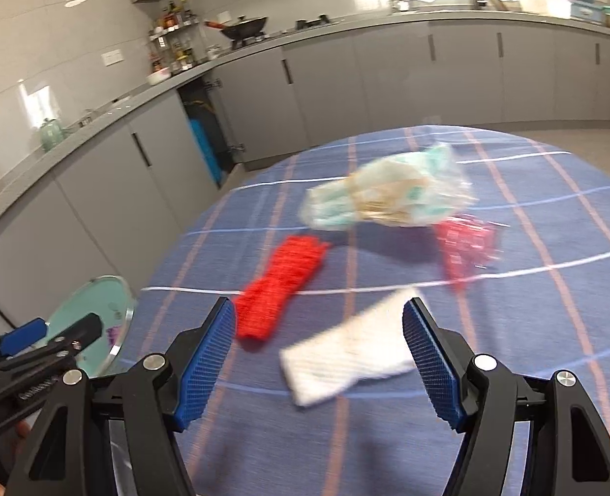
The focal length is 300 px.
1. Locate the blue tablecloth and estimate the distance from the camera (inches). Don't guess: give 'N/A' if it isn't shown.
<564, 346>, 5.7 in
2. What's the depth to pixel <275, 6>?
about 63.6 in
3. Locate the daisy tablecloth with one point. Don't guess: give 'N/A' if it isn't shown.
N/A
